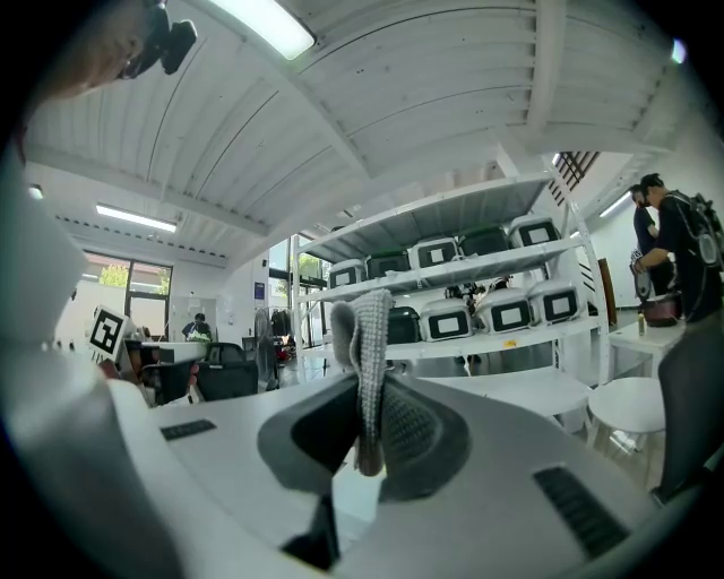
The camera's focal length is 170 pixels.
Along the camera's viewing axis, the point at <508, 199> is 0.87 meters out.
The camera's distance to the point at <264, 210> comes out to 2.18 meters.
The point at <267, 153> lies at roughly 1.32 meters from the camera.
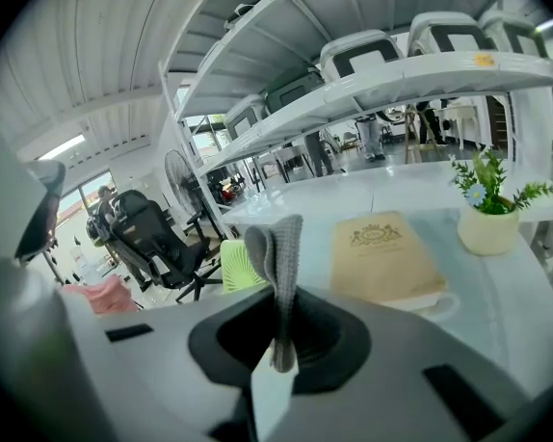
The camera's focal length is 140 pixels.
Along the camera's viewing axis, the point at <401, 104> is 0.49 meters out.
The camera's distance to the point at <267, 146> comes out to 1.10 meters.
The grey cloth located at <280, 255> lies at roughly 0.09 meters from the camera.
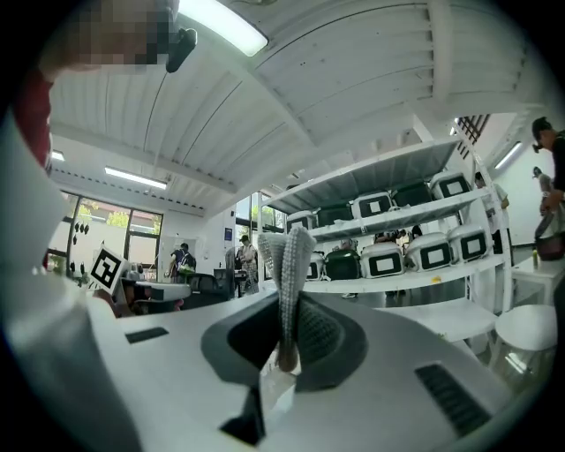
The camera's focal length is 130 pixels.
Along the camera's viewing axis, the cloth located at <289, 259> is 0.09 meters out.
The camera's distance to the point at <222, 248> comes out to 3.92 meters.
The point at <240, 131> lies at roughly 1.56 meters from the camera.
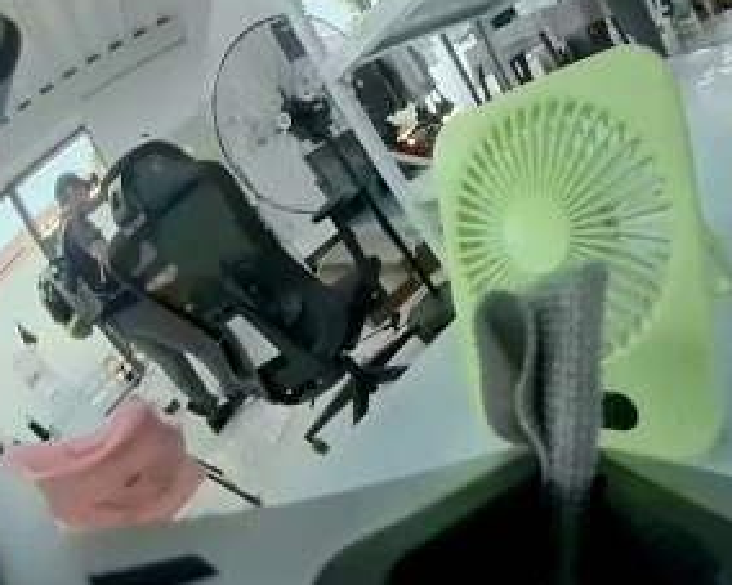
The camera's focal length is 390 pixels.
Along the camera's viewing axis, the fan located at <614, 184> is 0.11 meters out.
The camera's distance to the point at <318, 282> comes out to 1.21 meters.
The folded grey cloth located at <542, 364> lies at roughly 0.09 meters from the camera.
